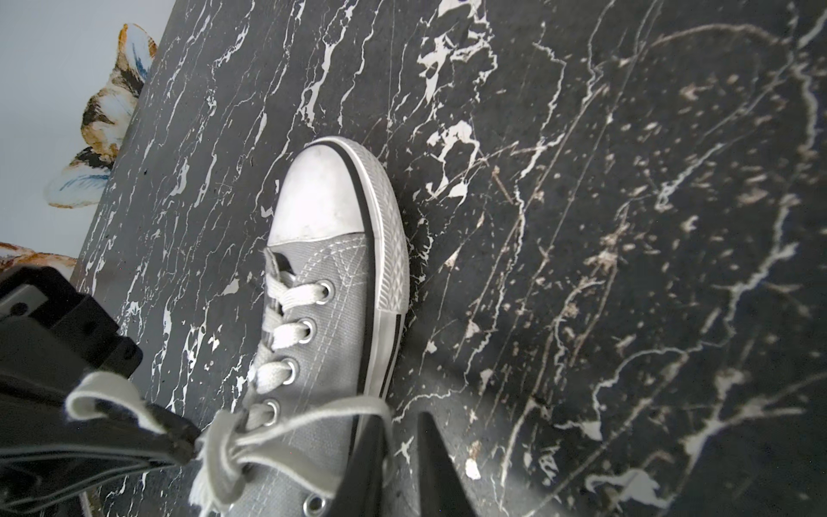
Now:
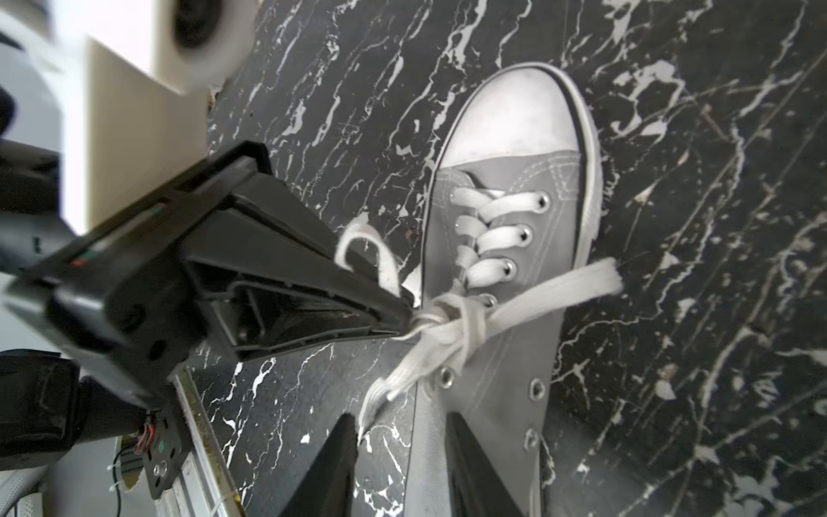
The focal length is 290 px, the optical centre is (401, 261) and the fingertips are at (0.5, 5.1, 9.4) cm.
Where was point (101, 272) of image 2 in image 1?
out of view
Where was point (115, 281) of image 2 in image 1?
out of view
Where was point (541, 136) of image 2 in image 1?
[325, 221]
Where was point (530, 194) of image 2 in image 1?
[310, 286]
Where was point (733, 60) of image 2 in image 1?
[514, 122]
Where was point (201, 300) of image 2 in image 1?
out of view
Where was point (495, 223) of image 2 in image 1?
[285, 317]
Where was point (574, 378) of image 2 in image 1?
[402, 458]
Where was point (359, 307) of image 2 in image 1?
[113, 454]
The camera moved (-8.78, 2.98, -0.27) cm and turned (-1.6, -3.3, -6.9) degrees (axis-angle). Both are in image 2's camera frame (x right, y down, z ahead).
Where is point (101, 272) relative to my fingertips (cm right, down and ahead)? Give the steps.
Same point in image 1: out of view, so can't triangulate
Estimated depth ≈ 8.0 cm
Right of the camera = (x - centre x) * depth / focal length = (101 - 401) * 8.0 / 290 = -8.3 cm
Down from the camera = (y - centre y) * depth / focal length = (272 - 261) * 8.0 / 290 = 0.3 cm
Offset = (right, down, depth) - fingertips = (-8.3, 0.3, 8.0) - (0.5, 5.1, 9.4) = (-8.8, -4.8, -1.4) cm
If I closed now, would that point be between the fingertips? no
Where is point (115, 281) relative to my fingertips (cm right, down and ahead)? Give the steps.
Same point in image 1: out of view, so can't triangulate
Estimated depth ≈ 7.9 cm
Right of the camera = (x - centre x) * depth / focal length = (115 - 401) * 7.9 / 290 = -7.8 cm
Down from the camera = (y - centre y) * depth / focal length = (281 - 261) * 7.9 / 290 = 0.5 cm
Offset = (right, down, depth) - fingertips = (-7.8, 0.5, 7.9) - (0.5, 5.1, 9.4) = (-8.3, -4.6, -1.5) cm
If I closed now, would that point be between the fingertips? no
